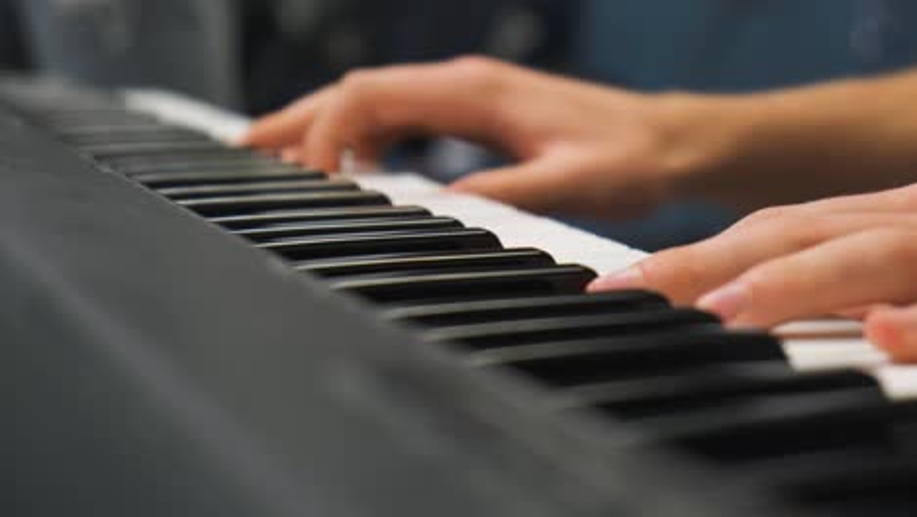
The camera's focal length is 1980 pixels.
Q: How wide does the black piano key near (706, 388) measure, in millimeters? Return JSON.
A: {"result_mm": 9}
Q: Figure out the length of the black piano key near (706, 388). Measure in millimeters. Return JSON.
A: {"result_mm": 85}
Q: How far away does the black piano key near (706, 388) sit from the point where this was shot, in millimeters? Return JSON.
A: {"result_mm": 530}
